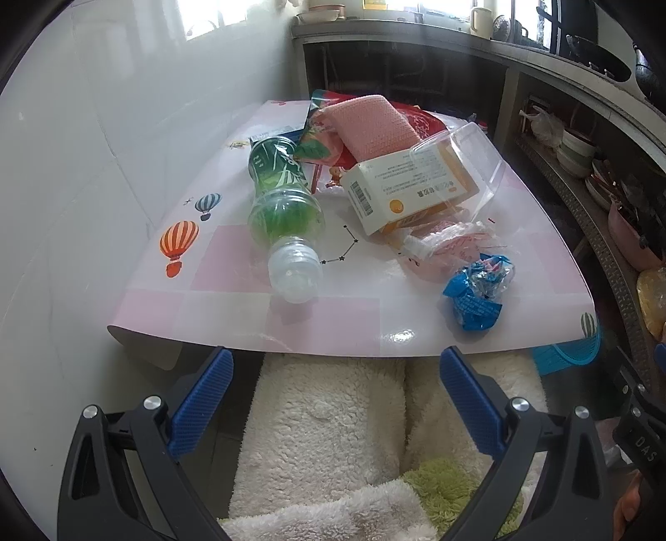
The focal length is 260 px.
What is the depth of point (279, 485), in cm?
14.1
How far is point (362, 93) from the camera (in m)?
1.186
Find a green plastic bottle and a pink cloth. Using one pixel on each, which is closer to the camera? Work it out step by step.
Green plastic bottle: pixel (285, 220), depth ~ 19.0 cm
Pink cloth: pixel (369, 125), depth ~ 23.4 cm
Depths: 19.0 < 23.4
Answer: green plastic bottle
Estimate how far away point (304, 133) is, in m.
0.251
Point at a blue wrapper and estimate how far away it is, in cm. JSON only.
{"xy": [475, 288], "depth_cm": 16.3}
